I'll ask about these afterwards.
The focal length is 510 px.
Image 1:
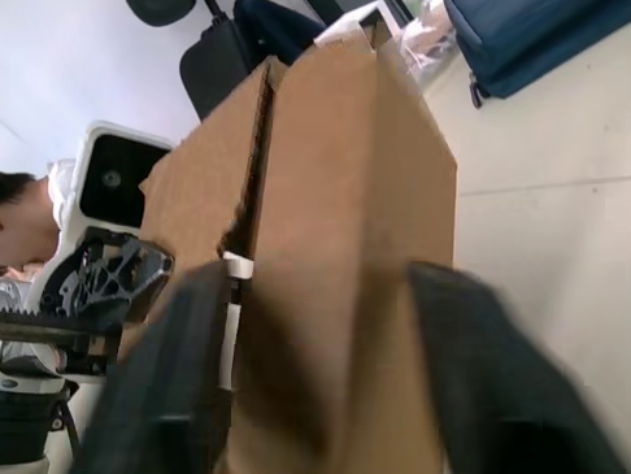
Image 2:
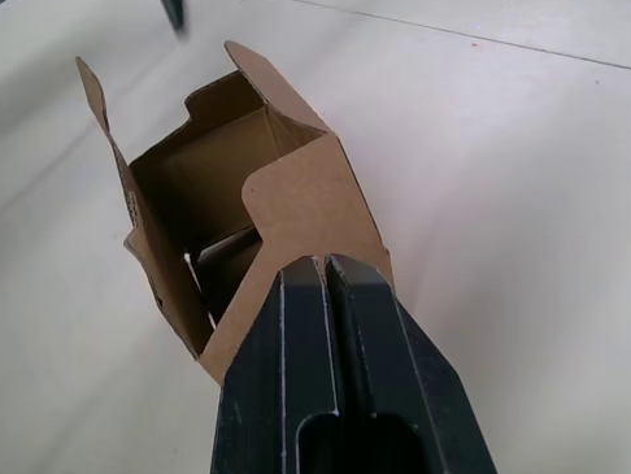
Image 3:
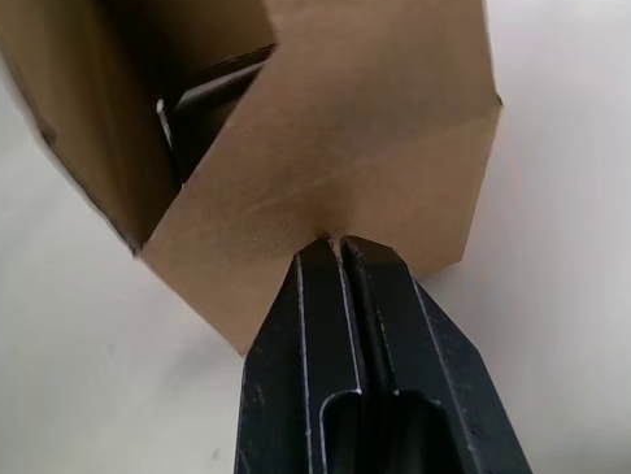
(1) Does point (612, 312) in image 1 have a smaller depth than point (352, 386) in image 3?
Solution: no
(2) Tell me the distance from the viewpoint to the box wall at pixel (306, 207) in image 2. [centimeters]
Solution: 11.5 cm
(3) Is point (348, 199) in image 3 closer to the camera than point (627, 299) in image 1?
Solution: yes
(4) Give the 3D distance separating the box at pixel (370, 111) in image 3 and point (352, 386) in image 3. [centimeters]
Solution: 4.4 cm
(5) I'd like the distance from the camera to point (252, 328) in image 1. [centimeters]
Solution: 10.3 cm
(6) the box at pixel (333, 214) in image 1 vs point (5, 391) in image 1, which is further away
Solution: point (5, 391) in image 1
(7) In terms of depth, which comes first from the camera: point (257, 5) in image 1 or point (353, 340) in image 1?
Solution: point (353, 340) in image 1
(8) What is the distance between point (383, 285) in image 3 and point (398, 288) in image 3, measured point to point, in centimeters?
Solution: 0.2 cm
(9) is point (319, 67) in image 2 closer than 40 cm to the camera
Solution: yes
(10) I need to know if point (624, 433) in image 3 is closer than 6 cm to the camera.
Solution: no
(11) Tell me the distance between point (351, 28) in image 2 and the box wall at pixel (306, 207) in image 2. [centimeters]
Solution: 23.4 cm
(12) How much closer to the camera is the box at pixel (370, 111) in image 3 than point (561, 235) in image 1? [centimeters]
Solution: 21.6 cm
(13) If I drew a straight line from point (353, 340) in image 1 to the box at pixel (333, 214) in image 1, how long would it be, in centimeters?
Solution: 2.5 cm
